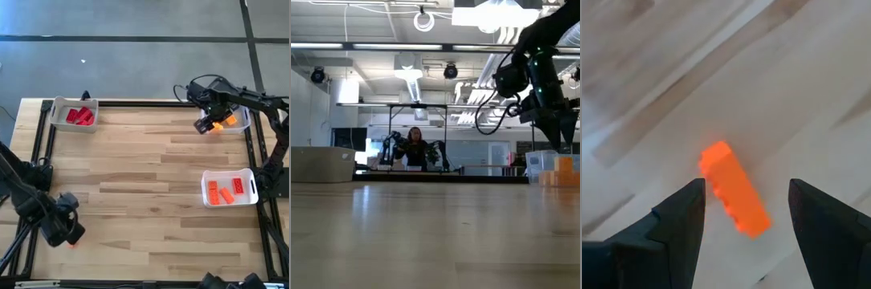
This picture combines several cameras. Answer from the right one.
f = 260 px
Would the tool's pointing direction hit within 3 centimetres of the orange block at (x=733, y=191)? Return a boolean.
False
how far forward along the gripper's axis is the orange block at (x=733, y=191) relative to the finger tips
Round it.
7 centimetres.
